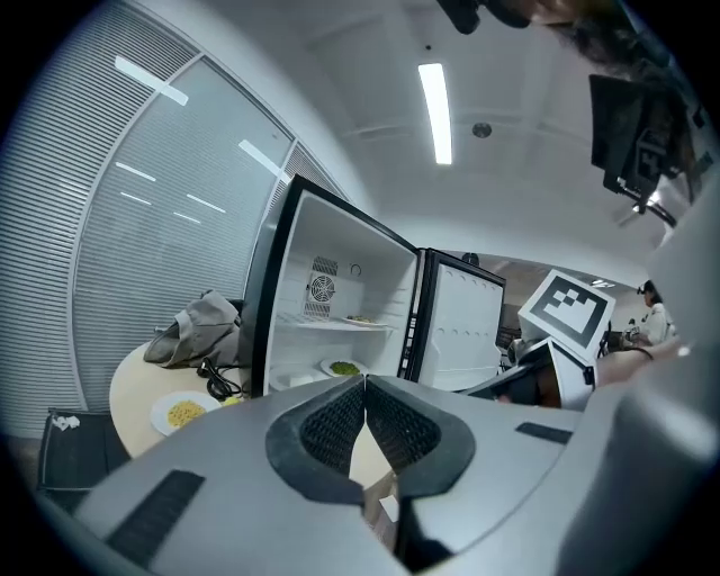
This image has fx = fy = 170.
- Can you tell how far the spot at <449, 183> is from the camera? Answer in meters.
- It's roughly 2.58 m from the lens.
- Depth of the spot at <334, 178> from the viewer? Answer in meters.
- 1.91 m or so.
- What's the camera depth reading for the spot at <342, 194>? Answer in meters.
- Depth: 2.12 m.
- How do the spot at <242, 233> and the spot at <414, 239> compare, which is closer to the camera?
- Closer: the spot at <242, 233>
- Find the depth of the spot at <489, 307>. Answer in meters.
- The spot at <489, 307> sits about 0.54 m away.
